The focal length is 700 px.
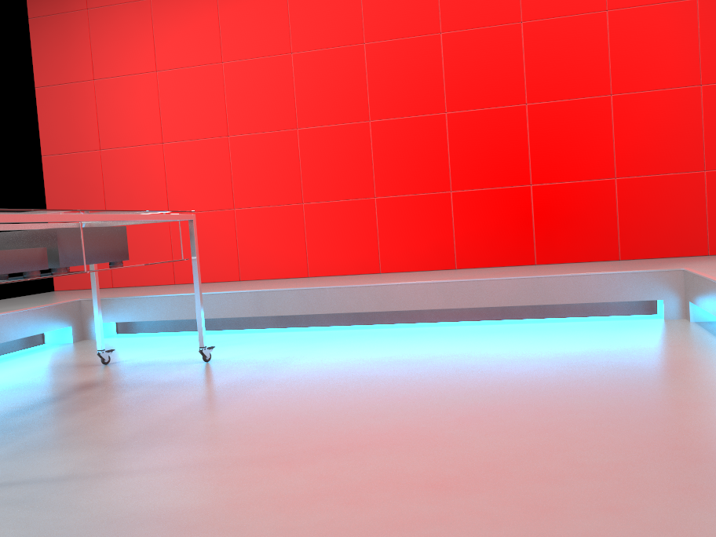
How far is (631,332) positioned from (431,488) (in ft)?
6.56

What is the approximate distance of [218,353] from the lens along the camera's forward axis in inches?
134

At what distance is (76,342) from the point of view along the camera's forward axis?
4176mm

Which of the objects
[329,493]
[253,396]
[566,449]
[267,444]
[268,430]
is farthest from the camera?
[253,396]

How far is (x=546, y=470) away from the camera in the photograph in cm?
153

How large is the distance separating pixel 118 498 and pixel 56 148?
164 inches

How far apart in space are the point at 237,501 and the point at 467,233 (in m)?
3.17

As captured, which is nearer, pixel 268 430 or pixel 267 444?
pixel 267 444

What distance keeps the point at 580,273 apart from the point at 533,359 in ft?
3.19

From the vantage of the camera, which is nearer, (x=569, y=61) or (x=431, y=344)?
(x=431, y=344)

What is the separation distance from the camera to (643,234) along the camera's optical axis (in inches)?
164

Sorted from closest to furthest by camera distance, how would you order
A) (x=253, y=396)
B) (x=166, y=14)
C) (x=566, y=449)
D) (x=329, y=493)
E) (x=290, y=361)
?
(x=329, y=493) → (x=566, y=449) → (x=253, y=396) → (x=290, y=361) → (x=166, y=14)

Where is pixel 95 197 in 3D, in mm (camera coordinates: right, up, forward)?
(-1904, 516, 5084)

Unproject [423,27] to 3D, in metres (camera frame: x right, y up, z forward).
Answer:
(0.42, 1.53, 4.41)

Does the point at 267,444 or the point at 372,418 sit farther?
the point at 372,418

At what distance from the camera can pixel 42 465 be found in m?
1.85

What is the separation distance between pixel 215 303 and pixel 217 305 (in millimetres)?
19

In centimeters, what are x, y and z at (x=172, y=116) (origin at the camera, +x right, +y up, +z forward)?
(-130, 106, 488)

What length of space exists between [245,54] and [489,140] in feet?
5.75

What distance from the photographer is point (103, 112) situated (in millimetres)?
5016

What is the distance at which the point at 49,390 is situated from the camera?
9.25ft

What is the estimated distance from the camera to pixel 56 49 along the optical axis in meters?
5.07

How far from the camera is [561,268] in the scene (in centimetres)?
391
